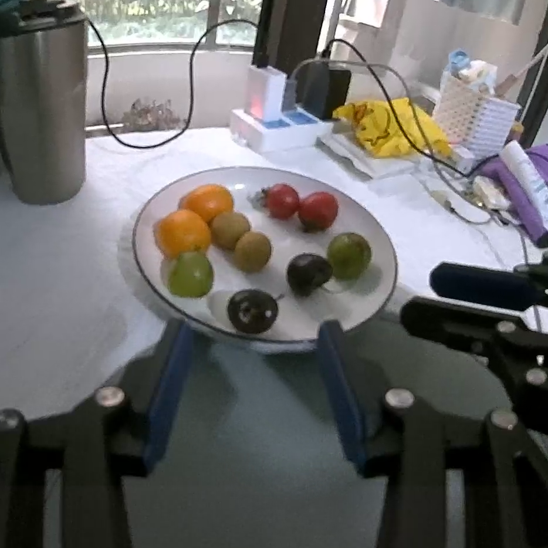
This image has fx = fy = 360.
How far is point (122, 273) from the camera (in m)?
0.234
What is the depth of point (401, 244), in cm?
30.0
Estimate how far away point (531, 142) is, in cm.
81.9
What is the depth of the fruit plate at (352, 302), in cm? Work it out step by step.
True size ≈ 17.2 cm
Opposite edges: (136, 221), (391, 295)
Size in pixels = sqrt((391 - 136)^2 + (295 - 221)^2) = 266 px
Depth = focal length * true size / size in pixels = 360 * 17.2 / 266 = 23.3 cm
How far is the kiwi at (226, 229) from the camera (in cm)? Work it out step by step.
True size ≈ 2.8 cm
Opposite edges: (214, 244), (240, 213)
Size in pixels = sqrt((240 - 214)^2 + (244 - 213)^2) = 40 px
Depth = focal length * true size / size in pixels = 360 * 2.8 / 40 = 25.2 cm
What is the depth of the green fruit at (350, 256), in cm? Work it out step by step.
True size ≈ 3.2 cm
Opposite edges: (341, 233), (358, 277)
Size in pixels = sqrt((358 - 341)^2 + (277 - 233)^2) = 47 px
Depth = focal length * true size / size in pixels = 360 * 3.2 / 47 = 24.5 cm
